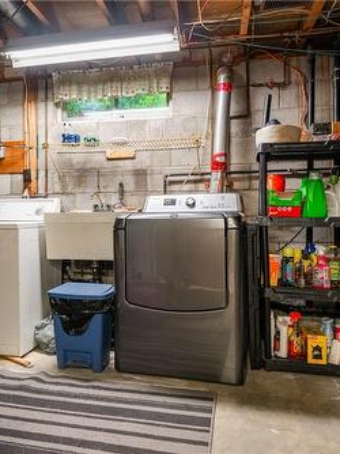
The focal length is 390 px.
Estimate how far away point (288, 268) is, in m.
2.484
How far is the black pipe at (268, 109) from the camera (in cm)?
283.1
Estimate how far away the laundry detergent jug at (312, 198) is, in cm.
236.9
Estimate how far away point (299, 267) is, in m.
2.463
